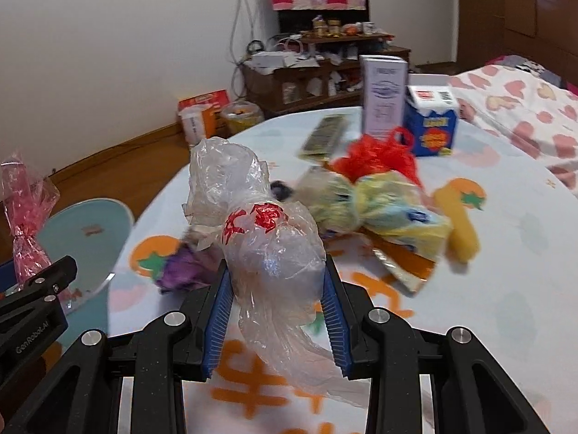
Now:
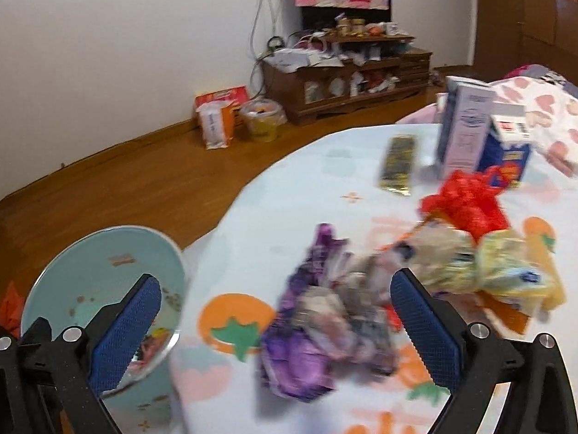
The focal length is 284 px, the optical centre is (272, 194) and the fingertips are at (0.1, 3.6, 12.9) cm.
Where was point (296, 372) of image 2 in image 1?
[176, 275]
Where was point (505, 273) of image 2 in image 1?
[385, 211]
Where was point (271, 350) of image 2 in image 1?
[168, 266]
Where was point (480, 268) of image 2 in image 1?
[355, 205]
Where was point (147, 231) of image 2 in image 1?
[110, 201]
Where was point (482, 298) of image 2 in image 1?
[370, 238]
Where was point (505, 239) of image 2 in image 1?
[388, 181]
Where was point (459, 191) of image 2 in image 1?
[362, 151]
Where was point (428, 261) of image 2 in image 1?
[309, 202]
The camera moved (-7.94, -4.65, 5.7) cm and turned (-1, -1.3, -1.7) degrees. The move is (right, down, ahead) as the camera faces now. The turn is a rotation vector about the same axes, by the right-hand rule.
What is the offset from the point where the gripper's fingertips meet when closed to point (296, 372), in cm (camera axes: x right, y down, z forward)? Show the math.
In image 1: (176, 275)
Lens distortion: too large to triangulate
Estimated depth ≈ 13.5 cm
Right of the camera ≈ 1.4 cm
Down from the camera ≈ 9.9 cm
Offset = (right, down, depth) − fingertips = (1.4, 9.9, 13.5) − (0.1, 3.6, 12.9) = (1.3, 6.3, 0.6) cm
Would closing now pinch that exact spot? no
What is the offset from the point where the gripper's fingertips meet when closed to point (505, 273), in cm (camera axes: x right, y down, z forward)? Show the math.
In image 1: (385, 211)
Lens distortion: too large to triangulate
Estimated depth ≈ 15.1 cm
Right of the camera ≈ 17.3 cm
Down from the camera ≈ 5.9 cm
Offset = (right, down, depth) − fingertips = (17.3, 5.9, 15.1) − (0.1, 3.6, 12.9) = (17.2, 2.3, 2.2) cm
Would closing now pinch that exact spot? no
